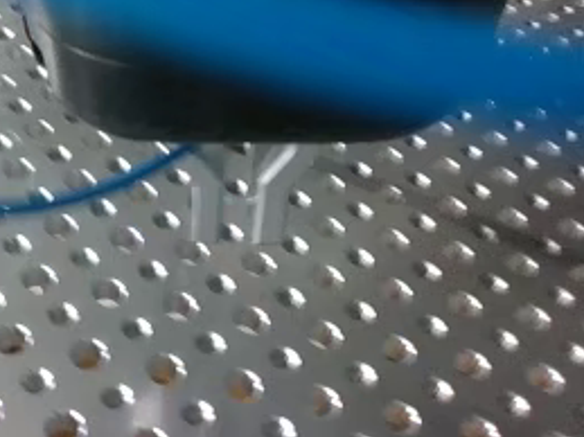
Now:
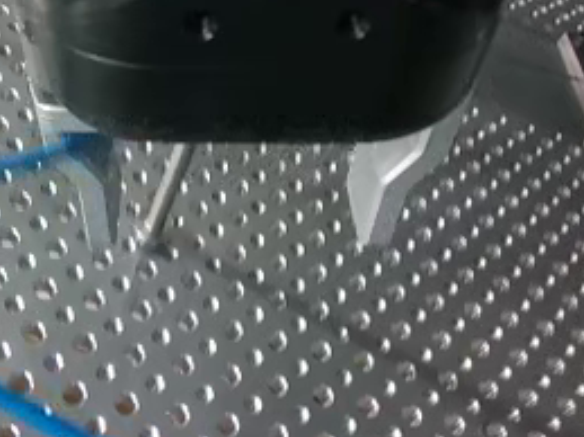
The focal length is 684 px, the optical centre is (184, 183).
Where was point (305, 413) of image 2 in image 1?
[442, 331]
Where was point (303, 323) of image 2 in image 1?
[429, 223]
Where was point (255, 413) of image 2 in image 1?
[368, 329]
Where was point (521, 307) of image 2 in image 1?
out of view
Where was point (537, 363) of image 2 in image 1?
out of view
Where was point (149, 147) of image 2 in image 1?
hidden
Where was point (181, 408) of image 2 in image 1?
[260, 321]
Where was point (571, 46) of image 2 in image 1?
out of view
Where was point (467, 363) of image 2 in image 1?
out of view
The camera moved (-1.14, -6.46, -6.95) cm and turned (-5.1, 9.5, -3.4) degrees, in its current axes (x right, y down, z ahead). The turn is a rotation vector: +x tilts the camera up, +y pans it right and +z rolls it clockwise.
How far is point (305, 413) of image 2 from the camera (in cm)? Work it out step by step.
Match in image 1: (442, 331)
Lens distortion: small
With the camera's turn undone = (442, 331) rotated by (5.1, -9.5, 3.4) degrees = (309, 274)
Parallax in y = 274 - 413 = -139 px
Pixels from centre = 274 - 183 = 91 px
Depth = (focal length · move down - pixels from centre · move ahead) / parallax = (684 · (-6.46) - 91 · (-6.95)) / (-139) = (-4418.64 - (-632.45)) / (-139) = -3786.19 / (-139) = 27.2 cm
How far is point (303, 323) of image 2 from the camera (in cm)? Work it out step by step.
Match in image 1: (429, 223)
Lens distortion: small
With the camera's turn undone = (429, 223) rotated by (5.1, -9.5, 3.4) degrees = (306, 172)
Parallax in y = 172 - 323 = -151 px
Pixels from centre = 172 - 183 = -11 px
Depth = (focal length · move down - pixels from centre · move ahead) / parallax = (684 · (-6.46) - (-11) · (-6.95)) / (-151) = (-4418.64 - 76.45) / (-151) = -4495.09 / (-151) = 29.8 cm
